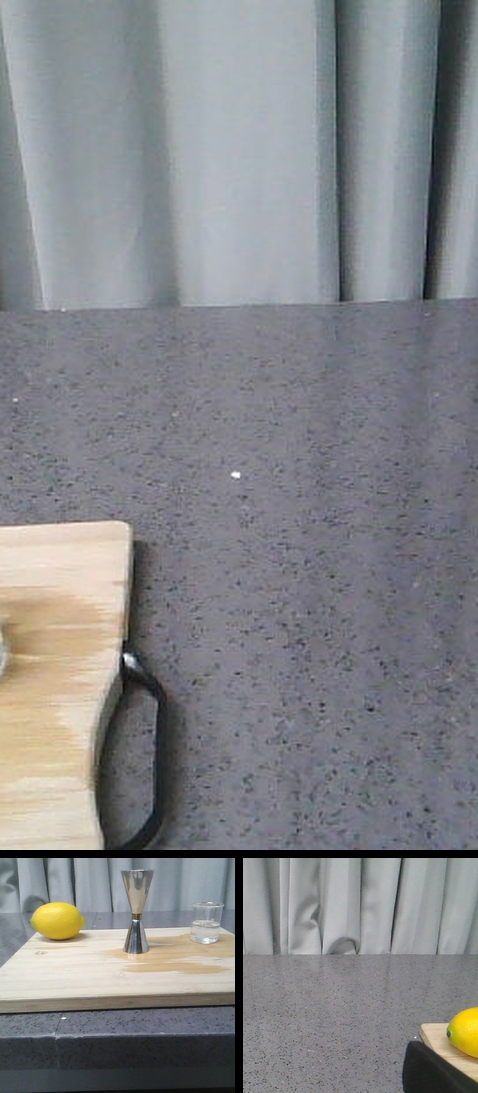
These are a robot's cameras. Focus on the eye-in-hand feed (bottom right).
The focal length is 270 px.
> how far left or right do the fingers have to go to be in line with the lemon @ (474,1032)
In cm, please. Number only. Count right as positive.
19.0
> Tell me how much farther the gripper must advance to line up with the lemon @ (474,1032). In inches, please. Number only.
7.6
